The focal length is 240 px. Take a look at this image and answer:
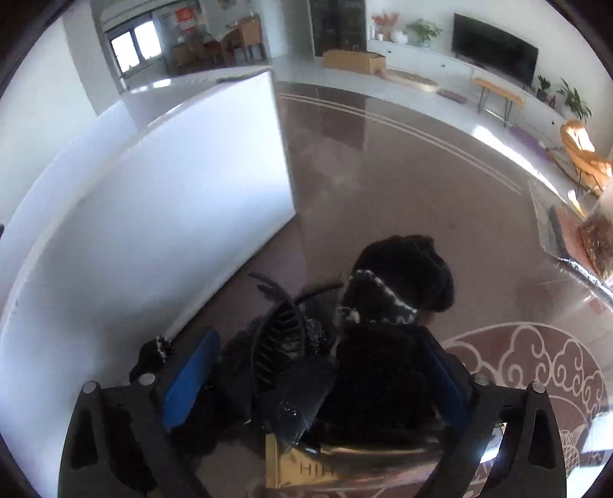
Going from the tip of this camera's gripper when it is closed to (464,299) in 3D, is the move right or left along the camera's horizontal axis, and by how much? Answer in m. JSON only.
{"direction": "right", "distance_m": 0.083}

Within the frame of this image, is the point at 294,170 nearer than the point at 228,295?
No

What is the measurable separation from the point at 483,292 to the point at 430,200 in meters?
0.07

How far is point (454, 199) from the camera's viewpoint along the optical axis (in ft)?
0.48

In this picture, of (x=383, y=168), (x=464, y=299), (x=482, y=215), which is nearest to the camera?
(x=464, y=299)

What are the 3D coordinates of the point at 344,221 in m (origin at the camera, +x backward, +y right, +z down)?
(-0.141, 0.021, -0.025)

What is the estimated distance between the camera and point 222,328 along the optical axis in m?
0.11

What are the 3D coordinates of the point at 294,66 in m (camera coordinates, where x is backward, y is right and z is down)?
(-2.127, -0.177, -2.360)

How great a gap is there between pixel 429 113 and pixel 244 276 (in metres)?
1.81

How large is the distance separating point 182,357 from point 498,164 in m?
0.29

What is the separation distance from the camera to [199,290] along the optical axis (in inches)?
4.74

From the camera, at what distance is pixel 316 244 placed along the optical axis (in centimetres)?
13.3

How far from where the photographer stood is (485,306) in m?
0.10

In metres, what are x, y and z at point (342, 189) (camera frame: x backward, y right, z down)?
(-0.156, 0.023, -0.050)

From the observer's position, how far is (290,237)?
137 mm

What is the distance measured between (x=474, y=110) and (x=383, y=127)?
2.14 metres

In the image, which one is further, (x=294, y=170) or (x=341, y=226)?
(x=294, y=170)

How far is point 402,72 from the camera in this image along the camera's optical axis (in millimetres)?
1649

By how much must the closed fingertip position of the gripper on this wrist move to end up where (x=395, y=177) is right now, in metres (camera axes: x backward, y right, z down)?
(-0.030, 0.063, -0.099)

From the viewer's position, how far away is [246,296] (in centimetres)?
12.0

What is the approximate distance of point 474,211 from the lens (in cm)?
13.9

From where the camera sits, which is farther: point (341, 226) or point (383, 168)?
point (383, 168)

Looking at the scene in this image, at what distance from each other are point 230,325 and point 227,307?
0.01 m

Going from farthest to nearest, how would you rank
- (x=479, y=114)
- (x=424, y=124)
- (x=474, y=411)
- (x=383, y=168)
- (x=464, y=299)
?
1. (x=479, y=114)
2. (x=424, y=124)
3. (x=383, y=168)
4. (x=464, y=299)
5. (x=474, y=411)

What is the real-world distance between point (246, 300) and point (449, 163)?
19.4 centimetres

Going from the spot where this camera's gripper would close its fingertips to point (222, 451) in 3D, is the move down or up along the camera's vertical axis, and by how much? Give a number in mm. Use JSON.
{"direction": "down", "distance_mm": 50}

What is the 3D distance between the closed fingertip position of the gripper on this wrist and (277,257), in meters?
0.04
